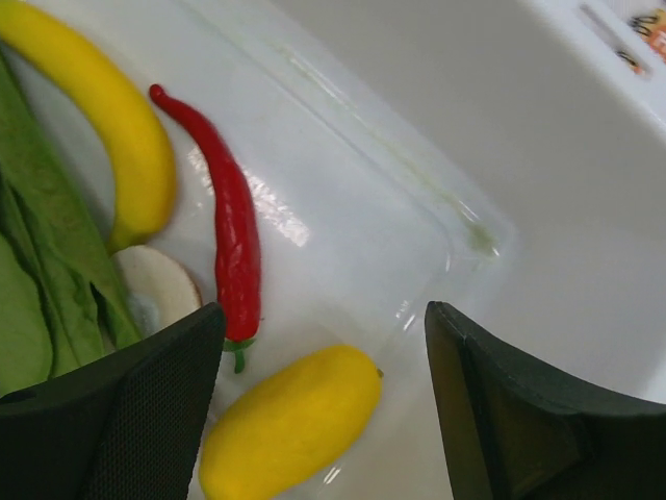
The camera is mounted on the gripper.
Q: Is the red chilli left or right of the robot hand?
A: left
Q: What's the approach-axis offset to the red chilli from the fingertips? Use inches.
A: 3.1 inches
